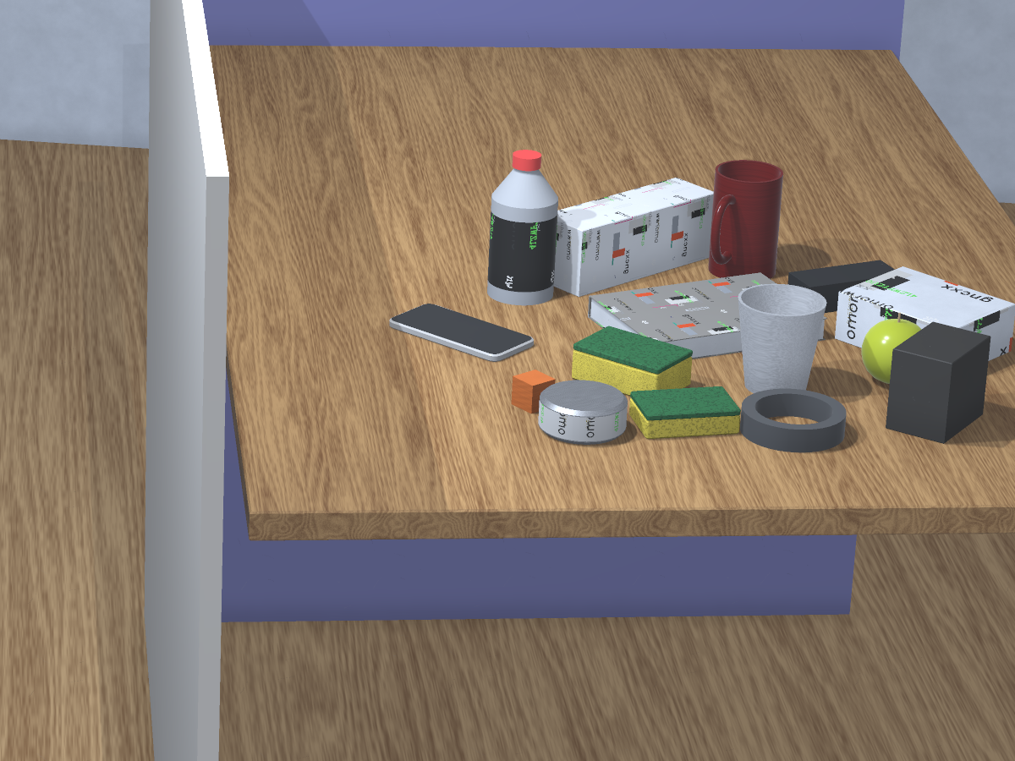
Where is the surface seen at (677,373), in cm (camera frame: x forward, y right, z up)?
(369.9, 16.9, 0.7)

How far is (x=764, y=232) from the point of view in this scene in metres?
3.986

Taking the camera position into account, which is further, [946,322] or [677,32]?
[677,32]

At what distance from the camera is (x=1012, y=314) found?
12.571 ft

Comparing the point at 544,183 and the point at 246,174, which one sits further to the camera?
the point at 246,174

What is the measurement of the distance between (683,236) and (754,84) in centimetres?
66.2

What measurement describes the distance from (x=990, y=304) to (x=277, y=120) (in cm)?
100.3

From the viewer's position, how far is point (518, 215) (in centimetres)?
387.2

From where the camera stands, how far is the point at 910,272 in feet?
12.801

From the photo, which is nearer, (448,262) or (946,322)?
(946,322)

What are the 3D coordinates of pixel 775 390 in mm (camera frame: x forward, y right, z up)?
(3664, 263, -10)

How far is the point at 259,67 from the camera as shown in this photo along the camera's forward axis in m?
4.616

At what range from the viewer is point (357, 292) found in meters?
3.924

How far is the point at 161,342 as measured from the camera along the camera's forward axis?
14.282ft

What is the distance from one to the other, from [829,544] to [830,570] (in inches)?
1.51

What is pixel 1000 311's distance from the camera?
12.508 feet

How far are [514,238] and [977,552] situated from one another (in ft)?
5.344
